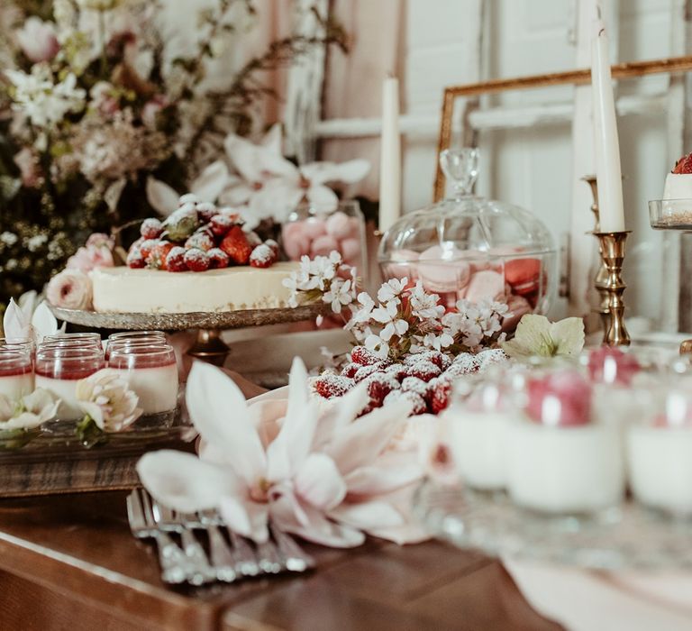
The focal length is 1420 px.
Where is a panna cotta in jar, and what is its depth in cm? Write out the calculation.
Position in the image: (563, 450)
Edge pixels: (547, 374), (578, 513)
Size in pixels = sqrt((578 - 547)**2 + (513 - 374)**2) = 142 px
True size ~ 8.8 cm
Depth = focal length * true size / size in pixels = 1420 * 8.8 / 142 = 88.0 cm
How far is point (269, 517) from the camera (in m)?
1.007
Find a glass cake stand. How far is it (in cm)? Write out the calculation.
Position in the image: (196, 322)
Edge pixels: (59, 319), (326, 311)
Size in pixels = sqrt((326 - 59)**2 + (319 - 311)**2) = 267 px
True size ~ 26.2 cm
Depth = focal length * true size / size in pixels = 1420 * 26.2 / 267 = 139.3 cm
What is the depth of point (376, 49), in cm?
180.3
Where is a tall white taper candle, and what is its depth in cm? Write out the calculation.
Position in the image: (605, 137)
Edge pixels: (598, 20), (613, 231)
Size in pixels = sqrt((613 - 598)**2 + (231 - 20)**2) = 212 px
True size ~ 19.3 cm
Depth = focal length * true size / size in pixels = 1420 * 19.3 / 212 = 129.3 cm
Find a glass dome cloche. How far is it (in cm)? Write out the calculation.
Position in the image: (473, 247)
Edge pixels: (403, 216), (556, 285)
Size in pixels = sqrt((556 - 403)**2 + (285 - 216)**2) = 168 px
True size ~ 16.8 cm
Depth = focal length * true size / size in pixels = 1420 * 16.8 / 168 = 142.0 cm
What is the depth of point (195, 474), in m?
0.985
